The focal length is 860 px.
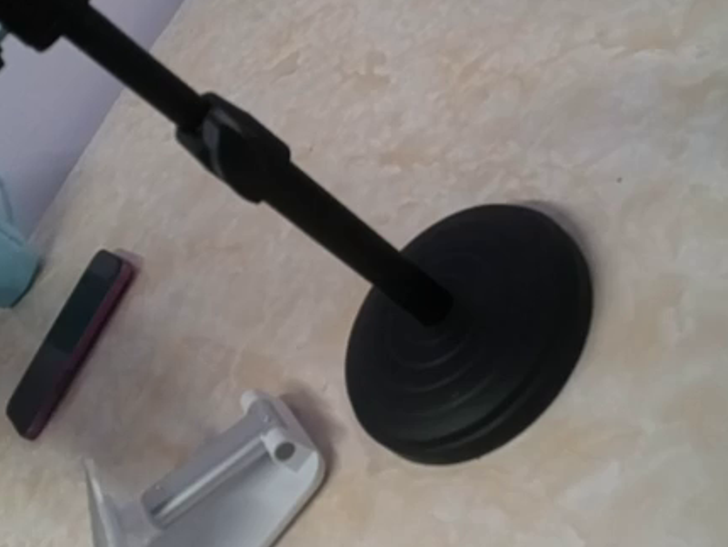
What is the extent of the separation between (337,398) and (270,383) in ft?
0.176

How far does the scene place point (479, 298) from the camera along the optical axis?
32.5 cm

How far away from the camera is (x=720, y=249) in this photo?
28.4 cm

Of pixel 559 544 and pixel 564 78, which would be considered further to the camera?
pixel 564 78

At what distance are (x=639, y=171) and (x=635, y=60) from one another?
6.5 centimetres

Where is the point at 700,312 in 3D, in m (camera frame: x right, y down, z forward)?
(0.112, 0.013, 0.277)

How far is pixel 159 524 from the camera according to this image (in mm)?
361

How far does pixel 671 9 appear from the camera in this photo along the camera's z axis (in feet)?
1.198

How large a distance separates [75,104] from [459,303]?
69.7cm

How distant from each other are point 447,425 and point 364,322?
76mm

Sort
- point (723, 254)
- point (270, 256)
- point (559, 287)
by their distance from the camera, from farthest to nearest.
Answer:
point (270, 256)
point (559, 287)
point (723, 254)

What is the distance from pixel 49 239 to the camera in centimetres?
79.1

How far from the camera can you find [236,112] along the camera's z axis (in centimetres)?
25.4

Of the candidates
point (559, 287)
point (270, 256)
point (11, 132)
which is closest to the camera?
point (559, 287)

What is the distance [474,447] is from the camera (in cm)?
30.6

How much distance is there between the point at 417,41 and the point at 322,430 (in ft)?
0.818

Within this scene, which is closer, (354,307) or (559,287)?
(559,287)

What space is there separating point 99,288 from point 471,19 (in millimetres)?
324

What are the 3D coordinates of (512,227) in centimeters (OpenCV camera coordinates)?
(5.9, -1.8, 33.8)

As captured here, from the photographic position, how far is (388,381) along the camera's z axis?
13.30 inches

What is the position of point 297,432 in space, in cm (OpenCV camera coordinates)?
(-2.8, 6.8, 36.5)

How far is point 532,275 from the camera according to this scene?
31.6cm

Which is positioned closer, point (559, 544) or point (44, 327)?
point (559, 544)
